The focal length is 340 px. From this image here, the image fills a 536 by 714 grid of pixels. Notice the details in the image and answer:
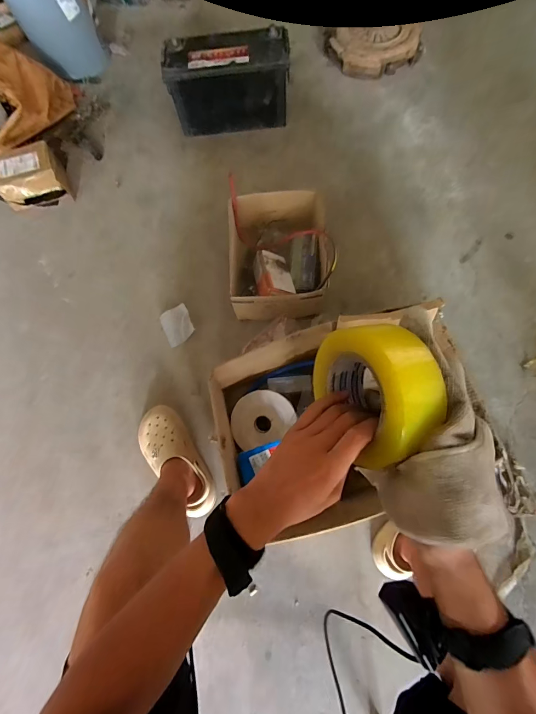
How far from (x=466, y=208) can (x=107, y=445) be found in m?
1.40

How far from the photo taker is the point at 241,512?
1.061 ft

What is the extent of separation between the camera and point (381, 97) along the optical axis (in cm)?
137.7

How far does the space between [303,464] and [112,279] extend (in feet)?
3.55

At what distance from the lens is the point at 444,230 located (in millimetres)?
1139

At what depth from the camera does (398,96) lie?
1.37 metres

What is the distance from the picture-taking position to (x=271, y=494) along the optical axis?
316mm

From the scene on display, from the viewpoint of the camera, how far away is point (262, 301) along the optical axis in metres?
0.89

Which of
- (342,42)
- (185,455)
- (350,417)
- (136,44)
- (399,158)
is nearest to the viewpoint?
(350,417)

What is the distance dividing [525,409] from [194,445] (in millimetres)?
901

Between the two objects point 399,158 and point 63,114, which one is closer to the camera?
point 399,158

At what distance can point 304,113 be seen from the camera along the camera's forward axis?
53.46 inches

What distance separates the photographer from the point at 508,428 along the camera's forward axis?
0.90 metres

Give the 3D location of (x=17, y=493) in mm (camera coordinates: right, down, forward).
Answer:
(-669, 364, 898)

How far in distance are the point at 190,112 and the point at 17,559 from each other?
1.52 m

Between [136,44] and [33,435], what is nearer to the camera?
[33,435]

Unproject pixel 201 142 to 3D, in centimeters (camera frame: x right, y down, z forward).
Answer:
(-26.3, -85.3, 133.6)

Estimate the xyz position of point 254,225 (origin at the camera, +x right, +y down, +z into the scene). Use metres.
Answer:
(-0.045, -0.420, 1.071)

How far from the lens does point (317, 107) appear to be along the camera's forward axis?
1.37 metres

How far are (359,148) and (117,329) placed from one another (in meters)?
1.12

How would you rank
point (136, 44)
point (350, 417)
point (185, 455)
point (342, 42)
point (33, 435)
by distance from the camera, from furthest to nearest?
point (136, 44) → point (342, 42) → point (33, 435) → point (185, 455) → point (350, 417)

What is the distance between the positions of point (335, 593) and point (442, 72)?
6.441ft

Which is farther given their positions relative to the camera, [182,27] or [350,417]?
[182,27]
